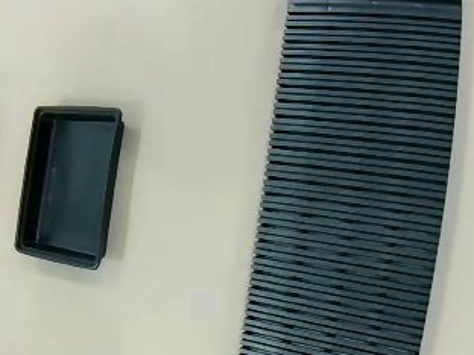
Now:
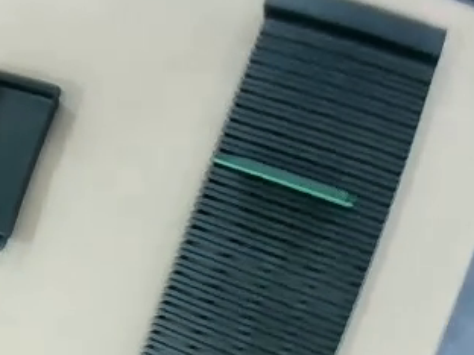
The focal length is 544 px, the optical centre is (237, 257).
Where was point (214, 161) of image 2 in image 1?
[272, 143]
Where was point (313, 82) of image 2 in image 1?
[350, 47]
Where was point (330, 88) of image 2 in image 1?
[367, 49]
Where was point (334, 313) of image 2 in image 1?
[420, 267]
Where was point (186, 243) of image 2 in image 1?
[262, 227]
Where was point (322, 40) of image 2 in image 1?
[349, 5]
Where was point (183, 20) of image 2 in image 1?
[218, 21]
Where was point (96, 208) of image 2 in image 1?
[176, 213]
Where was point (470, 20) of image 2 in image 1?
out of view
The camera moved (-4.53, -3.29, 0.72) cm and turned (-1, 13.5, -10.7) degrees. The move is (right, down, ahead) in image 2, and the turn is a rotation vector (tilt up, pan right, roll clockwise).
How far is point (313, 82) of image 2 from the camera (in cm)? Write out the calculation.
In image 1: (350, 47)
Lens distortion: too large to triangulate
Depth ≈ 50.6 cm
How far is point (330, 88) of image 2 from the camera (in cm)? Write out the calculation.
In image 1: (367, 49)
Lens distortion: too large to triangulate
Depth ≈ 50.3 cm
